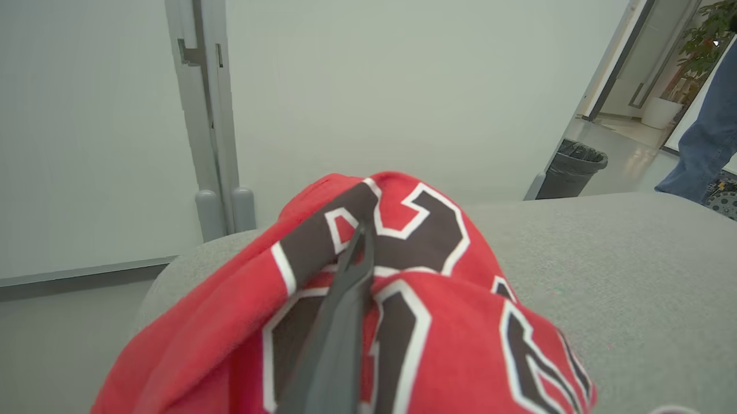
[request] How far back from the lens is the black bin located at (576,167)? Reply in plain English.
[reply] That's 91.7 centimeters.
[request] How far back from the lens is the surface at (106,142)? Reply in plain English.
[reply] That's 44.1 centimeters.
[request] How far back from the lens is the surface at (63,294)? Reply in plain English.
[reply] That's 54.8 centimeters.
